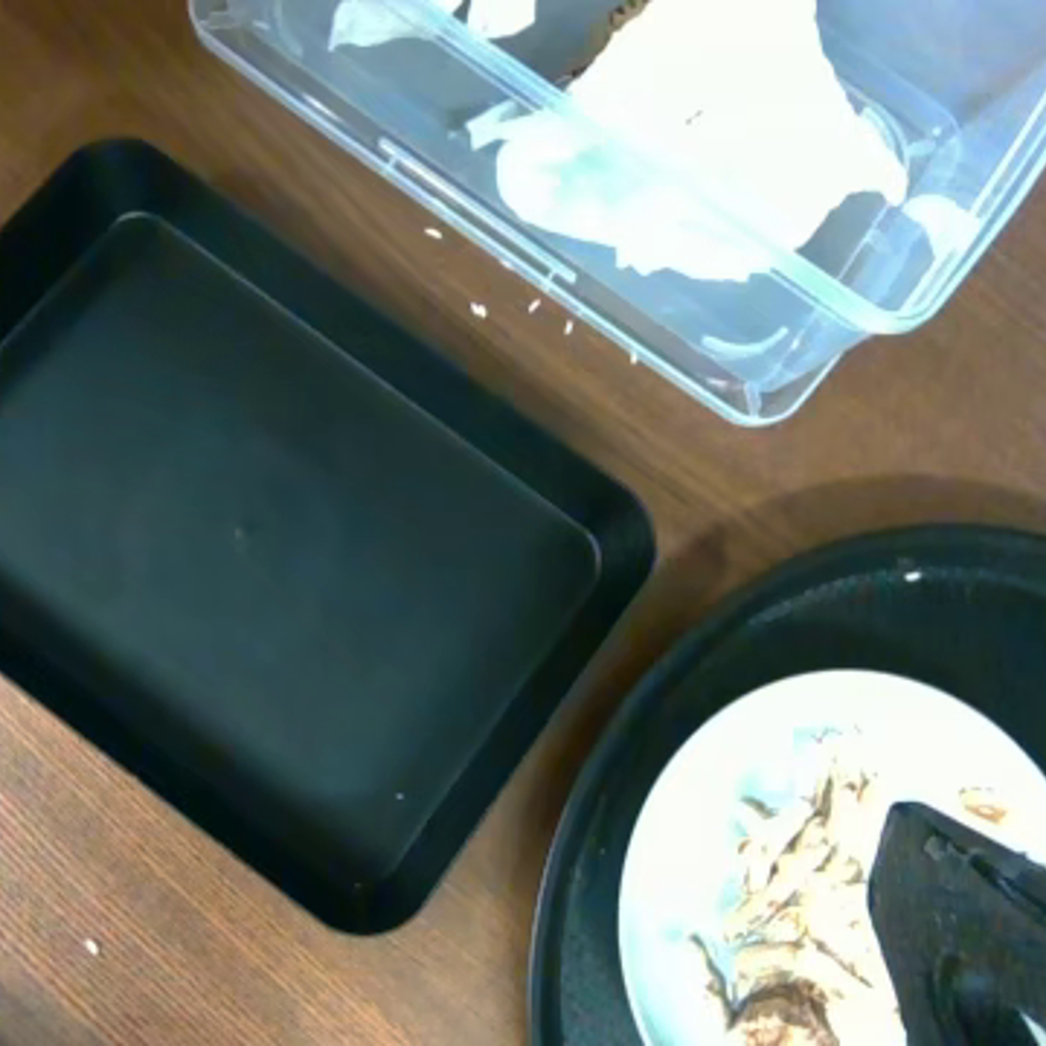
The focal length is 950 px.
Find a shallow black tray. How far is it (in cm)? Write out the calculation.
Pixel: (289, 565)
Opposite edges: (72, 724), (379, 315)
Size in pixels = sqrt((379 - 72)^2 + (724 - 315)^2) = 511 px
Real size ≈ 19.8 cm
Depth = focal length * real size / size in pixels = 950 * 19.8 / 511 = 36.8 cm
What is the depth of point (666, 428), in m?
0.40
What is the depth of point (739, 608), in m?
0.37
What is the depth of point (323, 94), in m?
0.42
